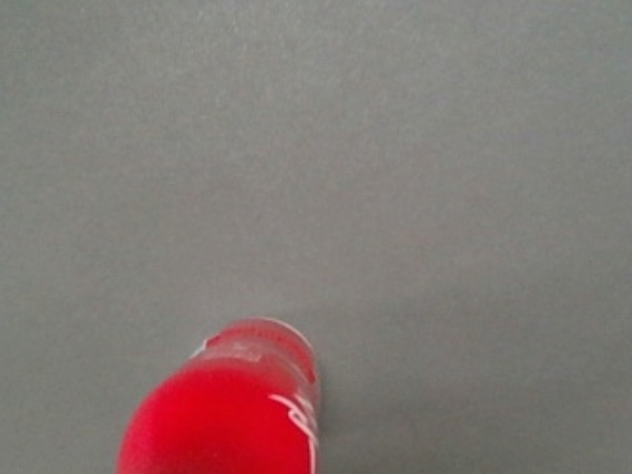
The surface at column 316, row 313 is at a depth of 29.2 centimetres.
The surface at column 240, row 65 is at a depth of 29.2 centimetres.
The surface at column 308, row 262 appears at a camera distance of 29.2 centimetres.
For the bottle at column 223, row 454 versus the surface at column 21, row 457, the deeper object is the surface at column 21, row 457.
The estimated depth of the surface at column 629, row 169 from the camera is 29.1 centimetres.
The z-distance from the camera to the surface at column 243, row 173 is 29.2 centimetres.
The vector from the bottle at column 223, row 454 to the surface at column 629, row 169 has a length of 21.3 centimetres.
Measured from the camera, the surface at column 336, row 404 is 29.3 centimetres away.
